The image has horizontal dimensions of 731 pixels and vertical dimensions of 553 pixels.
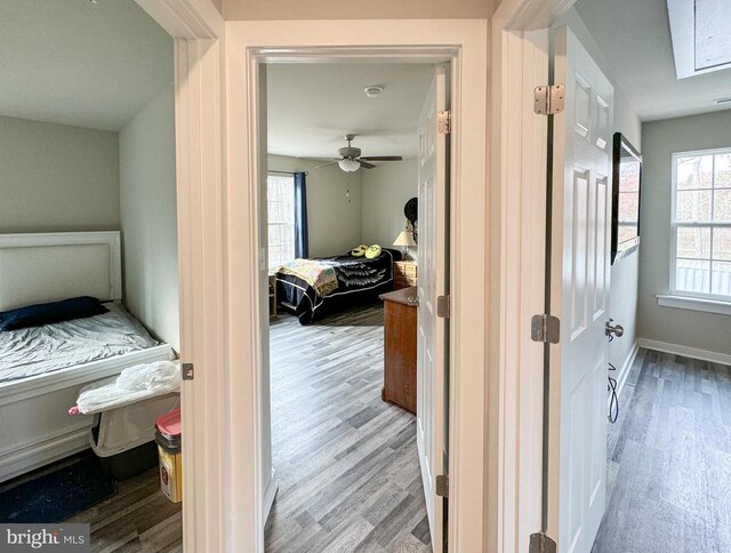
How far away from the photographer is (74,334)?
2709 millimetres

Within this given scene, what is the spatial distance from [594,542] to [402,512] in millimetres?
834

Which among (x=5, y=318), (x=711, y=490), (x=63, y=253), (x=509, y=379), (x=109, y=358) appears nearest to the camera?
(x=509, y=379)

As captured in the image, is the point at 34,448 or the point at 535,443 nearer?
the point at 535,443

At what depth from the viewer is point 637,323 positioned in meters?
3.88

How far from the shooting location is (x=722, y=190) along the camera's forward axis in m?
3.35

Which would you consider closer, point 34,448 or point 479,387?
point 479,387

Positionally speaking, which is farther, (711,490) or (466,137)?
(711,490)

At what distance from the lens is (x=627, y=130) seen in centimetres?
290

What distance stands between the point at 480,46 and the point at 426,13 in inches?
8.2

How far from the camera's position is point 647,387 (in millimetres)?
3004

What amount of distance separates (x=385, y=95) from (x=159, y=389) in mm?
2815

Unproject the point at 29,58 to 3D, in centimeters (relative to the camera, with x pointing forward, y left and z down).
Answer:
(208, 193, -125)

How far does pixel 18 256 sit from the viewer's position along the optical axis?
123 inches

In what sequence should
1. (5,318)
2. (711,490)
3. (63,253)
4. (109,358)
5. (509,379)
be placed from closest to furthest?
(509,379) → (711,490) → (109,358) → (5,318) → (63,253)

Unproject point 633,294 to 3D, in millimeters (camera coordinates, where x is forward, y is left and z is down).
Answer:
(3527, -2602, 172)

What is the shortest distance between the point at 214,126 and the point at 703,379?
164 inches

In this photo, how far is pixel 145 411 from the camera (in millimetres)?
2062

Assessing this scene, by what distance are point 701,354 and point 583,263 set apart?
138 inches

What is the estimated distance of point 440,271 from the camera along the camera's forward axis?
138 cm

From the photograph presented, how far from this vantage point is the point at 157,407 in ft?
6.98

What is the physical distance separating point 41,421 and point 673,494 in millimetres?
3444

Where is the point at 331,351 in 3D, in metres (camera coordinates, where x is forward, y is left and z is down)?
(3.91, 0.36, 0.81)
